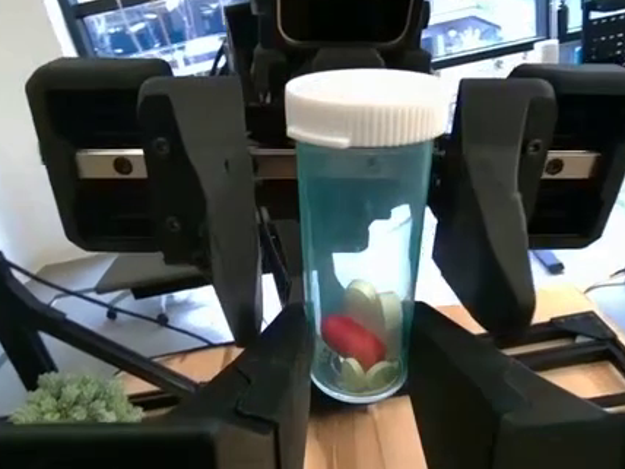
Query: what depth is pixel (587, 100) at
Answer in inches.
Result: 5.5 in.
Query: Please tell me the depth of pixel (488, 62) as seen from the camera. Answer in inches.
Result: 134.4 in.
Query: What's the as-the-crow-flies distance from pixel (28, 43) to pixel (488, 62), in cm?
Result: 310.0 cm.
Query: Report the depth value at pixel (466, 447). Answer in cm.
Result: 6.8 cm.
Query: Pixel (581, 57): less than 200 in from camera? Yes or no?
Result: Yes.
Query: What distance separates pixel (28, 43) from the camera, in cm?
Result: 300.4 cm.
